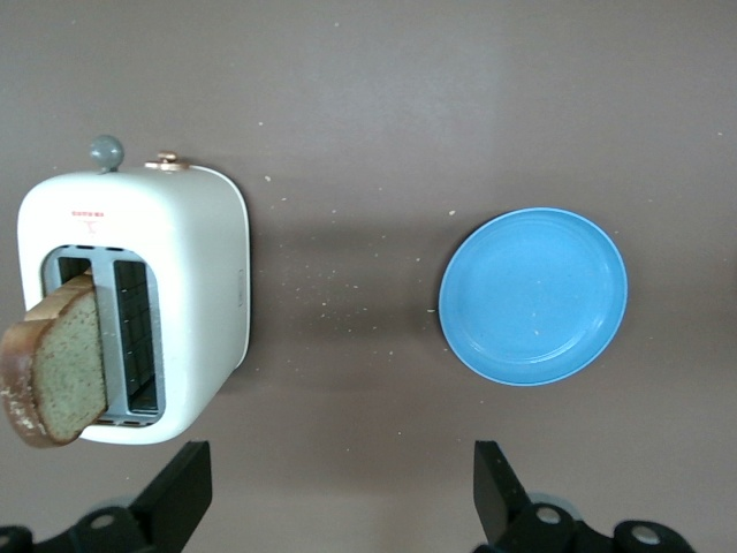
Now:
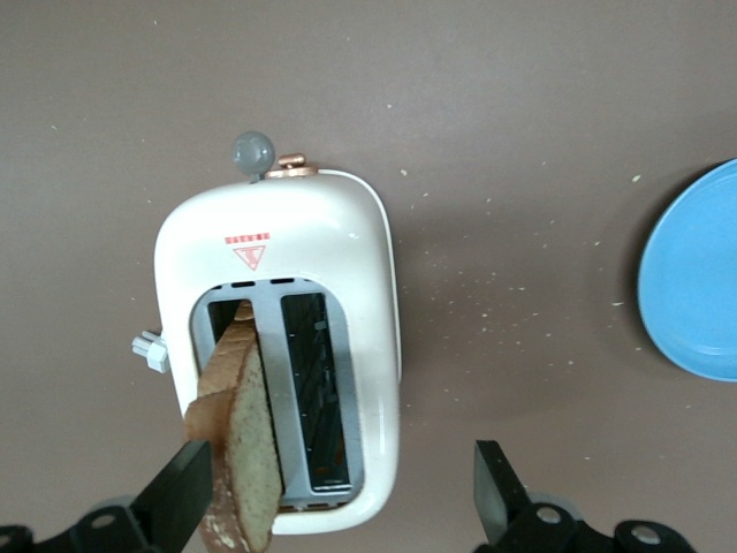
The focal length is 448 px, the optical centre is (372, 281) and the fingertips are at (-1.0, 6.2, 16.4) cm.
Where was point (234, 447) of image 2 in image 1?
[42, 358]
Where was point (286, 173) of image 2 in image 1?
[159, 166]
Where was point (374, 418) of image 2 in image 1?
[175, 361]
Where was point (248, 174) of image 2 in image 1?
[100, 166]
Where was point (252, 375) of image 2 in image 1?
[82, 314]
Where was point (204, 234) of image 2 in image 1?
[56, 205]
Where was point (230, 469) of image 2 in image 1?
[34, 372]
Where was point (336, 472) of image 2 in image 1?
[151, 401]
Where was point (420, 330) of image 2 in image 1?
[271, 308]
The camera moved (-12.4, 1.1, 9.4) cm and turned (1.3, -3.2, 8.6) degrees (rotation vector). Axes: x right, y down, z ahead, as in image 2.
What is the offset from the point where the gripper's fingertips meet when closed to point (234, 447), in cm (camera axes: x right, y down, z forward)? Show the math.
Same point in image 1: (42, 358)
Lens distortion: small
With the camera's turn undone = (42, 358) rotated by (-1.3, 3.2, -8.6) degrees = (93, 411)
Disparity in x = 93 - 234 = -141 px
Pixels from centre = 93 - 372 = -279 px
Depth = (focal length * move right - pixels from centre * move ahead) / disparity = (448 * (-12.4) - (-279) * 9.4) / (-141) = (-5555.2 - (-2622.6)) / (-141) = -2932.6 / (-141) = 20.8 cm
Right of the camera = (x - centre x) * depth / focal length = (234 - 372) * 20.8 / 448 = -6.4 cm
Down from the camera = (y - centre y) * depth / focal length = (447 - 281) * 20.8 / 448 = 7.7 cm
Offset = (right, down, depth) - fingertips = (-6.4, 7.7, 20.8) - (-1.0, 6.2, 16.4) = (-5.4, 1.5, 4.4) cm
Between the fingers? no
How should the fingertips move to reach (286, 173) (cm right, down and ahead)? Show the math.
Same point in image 1: (159, 166)
Lens distortion: small
With the camera's turn undone = (159, 166) rotated by (-1.3, 3.2, -8.6) degrees = (176, 210)
Disparity in x = 176 - 286 = -110 px
Pixels from centre = 176 - 372 = -196 px
Depth = (focal length * move right - pixels from centre * move ahead) / disparity = (448 * (-12.4) - (-196) * 9.4) / (-110) = (-5555.2 - (-1842.4)) / (-110) = -3712.8 / (-110) = 33.8 cm
Right of the camera = (x - centre x) * depth / focal length = (286 - 372) * 33.8 / 448 = -6.5 cm
Down from the camera = (y - centre y) * depth / focal length = (173 - 281) * 33.8 / 448 = -8.1 cm
Offset = (right, down, depth) - fingertips = (-6.5, -8.1, 33.8) - (-1.0, 6.2, 16.4) = (-5.5, -14.3, 17.4) cm
Between the fingers? no
